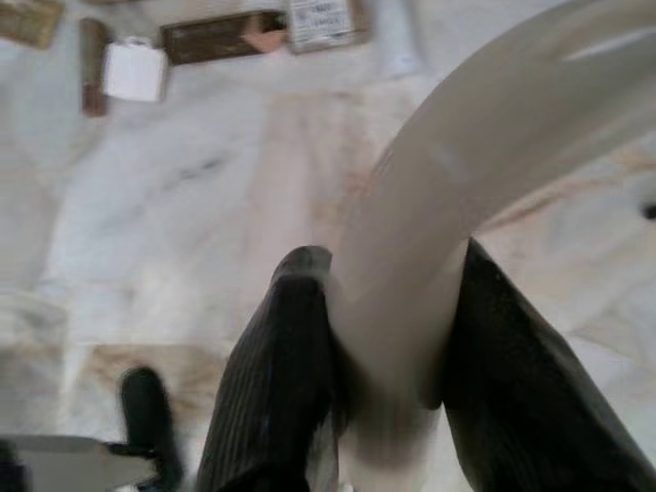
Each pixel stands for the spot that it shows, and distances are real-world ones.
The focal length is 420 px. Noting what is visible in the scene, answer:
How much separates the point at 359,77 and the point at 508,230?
34.9 cm

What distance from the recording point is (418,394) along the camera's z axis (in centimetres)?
6.8

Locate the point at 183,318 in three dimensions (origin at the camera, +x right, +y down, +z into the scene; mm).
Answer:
(-227, 125, 654)

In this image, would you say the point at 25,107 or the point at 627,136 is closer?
the point at 627,136

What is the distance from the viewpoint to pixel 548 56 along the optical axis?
0.074m

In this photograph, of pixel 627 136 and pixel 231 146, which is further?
pixel 231 146

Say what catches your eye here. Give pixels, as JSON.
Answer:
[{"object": "curved cream handle", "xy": [483, 155]}]

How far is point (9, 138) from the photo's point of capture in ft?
2.441

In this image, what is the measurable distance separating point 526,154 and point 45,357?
0.784 metres

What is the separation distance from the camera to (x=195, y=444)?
62.0cm

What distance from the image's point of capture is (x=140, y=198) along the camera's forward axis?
0.691 metres

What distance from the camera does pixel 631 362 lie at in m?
0.605

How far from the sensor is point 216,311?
65.3cm

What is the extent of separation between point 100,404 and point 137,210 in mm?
312

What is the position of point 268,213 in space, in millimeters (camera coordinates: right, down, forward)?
(-95, -42, 671)

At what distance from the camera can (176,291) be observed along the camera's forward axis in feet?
2.173

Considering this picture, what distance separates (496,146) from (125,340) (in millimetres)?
695

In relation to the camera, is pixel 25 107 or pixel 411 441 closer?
pixel 411 441
